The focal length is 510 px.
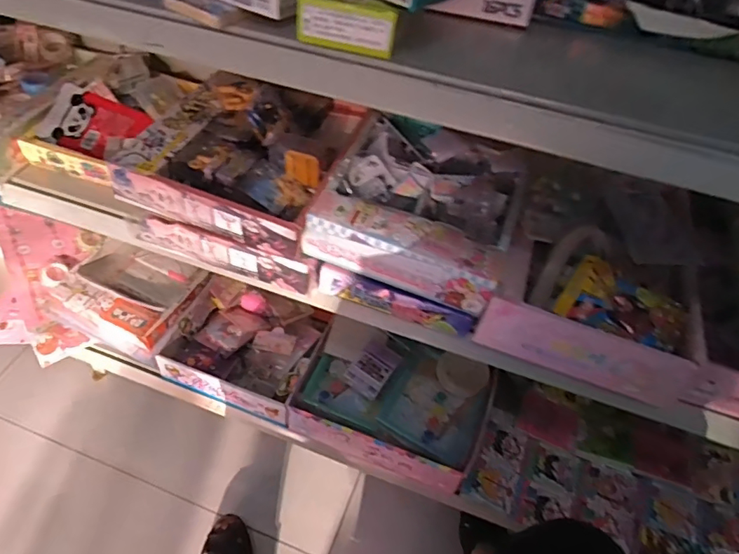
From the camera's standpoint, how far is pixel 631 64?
1.834 ft

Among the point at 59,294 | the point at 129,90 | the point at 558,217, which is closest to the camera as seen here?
the point at 558,217

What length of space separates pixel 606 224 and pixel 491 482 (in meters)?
0.401

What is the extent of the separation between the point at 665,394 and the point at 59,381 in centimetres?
104.6

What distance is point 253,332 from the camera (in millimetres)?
916

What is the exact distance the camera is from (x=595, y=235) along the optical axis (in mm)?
643

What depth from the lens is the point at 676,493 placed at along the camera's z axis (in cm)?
79.4

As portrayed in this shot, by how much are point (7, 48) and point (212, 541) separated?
0.896 metres

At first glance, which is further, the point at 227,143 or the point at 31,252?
the point at 31,252

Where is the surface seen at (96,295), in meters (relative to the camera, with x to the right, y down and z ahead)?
(-0.495, 0.035, 0.890)

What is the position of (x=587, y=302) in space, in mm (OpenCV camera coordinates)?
(228, 30, 568)

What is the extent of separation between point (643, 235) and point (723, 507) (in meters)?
0.457

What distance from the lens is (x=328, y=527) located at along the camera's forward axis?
2.871 feet

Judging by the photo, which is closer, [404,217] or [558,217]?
[404,217]

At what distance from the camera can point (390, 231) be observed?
559 millimetres

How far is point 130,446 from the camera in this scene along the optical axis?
95.6 cm

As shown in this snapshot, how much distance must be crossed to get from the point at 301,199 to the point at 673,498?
70.9 cm

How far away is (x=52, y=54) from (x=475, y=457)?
3.194ft

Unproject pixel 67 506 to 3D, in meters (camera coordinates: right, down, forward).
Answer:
(-0.546, 0.415, 0.847)

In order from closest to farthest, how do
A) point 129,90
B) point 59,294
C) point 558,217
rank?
point 558,217
point 129,90
point 59,294

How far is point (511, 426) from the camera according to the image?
847 mm

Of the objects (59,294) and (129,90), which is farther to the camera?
(59,294)

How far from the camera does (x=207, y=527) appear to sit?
0.844 meters
